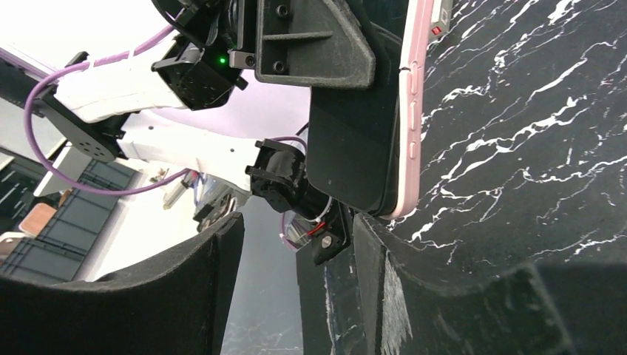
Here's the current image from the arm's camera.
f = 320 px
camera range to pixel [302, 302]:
46.4 centimeters
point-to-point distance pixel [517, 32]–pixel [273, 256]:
50.9 centimeters
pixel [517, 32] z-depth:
40.6 centimeters
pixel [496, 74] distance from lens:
39.9 centimeters
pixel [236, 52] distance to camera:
18.5 centimeters
